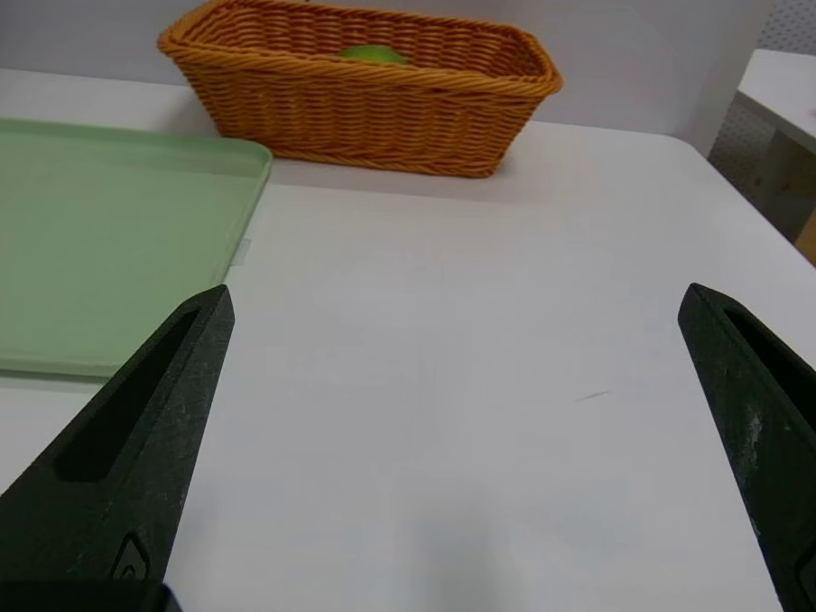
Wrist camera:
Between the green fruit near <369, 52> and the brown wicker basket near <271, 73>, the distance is 109 millimetres.
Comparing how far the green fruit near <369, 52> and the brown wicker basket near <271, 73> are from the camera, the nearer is the brown wicker basket.
